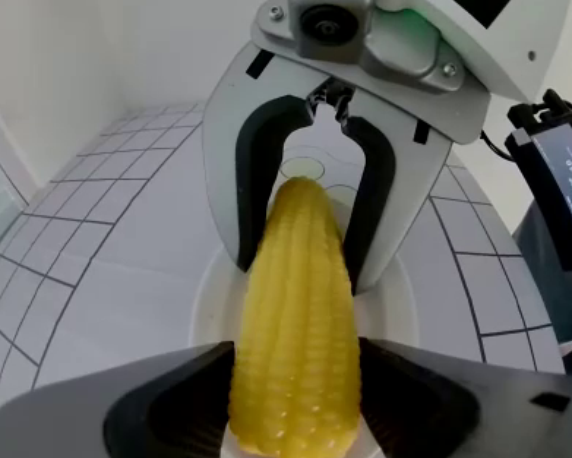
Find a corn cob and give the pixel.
(x=290, y=321)
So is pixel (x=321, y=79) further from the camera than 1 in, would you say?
Yes
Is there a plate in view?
Yes
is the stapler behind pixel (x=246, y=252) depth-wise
I'd need a view that shows the stapler, and this one doesn't.
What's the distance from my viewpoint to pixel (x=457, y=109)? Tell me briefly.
The distance between the lens and pixel (x=457, y=109) is 2.8 in.
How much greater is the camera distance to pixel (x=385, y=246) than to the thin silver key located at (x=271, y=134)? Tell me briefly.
I don't see the thin silver key anywhere in the frame.
